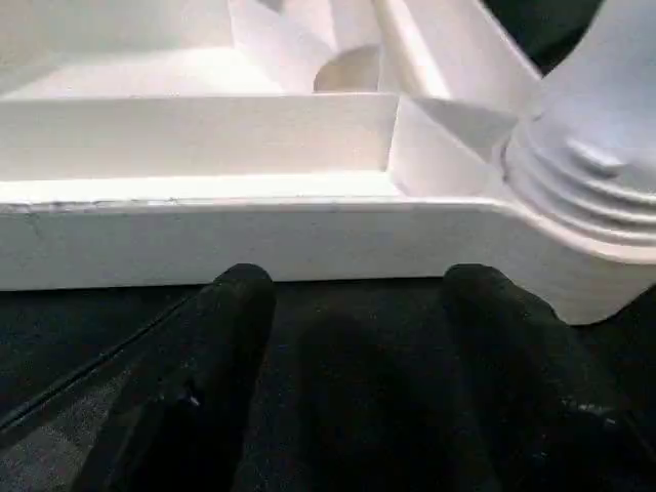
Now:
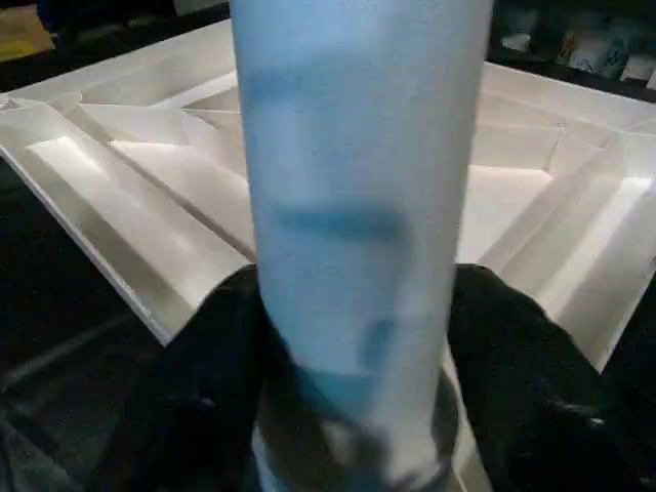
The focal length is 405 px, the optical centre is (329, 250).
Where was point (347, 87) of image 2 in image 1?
out of view
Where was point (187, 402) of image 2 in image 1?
on the gripper
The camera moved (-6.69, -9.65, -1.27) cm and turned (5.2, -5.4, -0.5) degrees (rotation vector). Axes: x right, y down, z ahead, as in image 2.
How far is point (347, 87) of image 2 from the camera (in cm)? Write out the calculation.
Match in image 1: out of view, so can't triangulate
Depth by eye ≈ 6.4 cm
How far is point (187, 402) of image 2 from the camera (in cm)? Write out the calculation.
Match in image 1: it moves with the camera, so can't triangulate
Depth by eye ≈ 6.2 cm
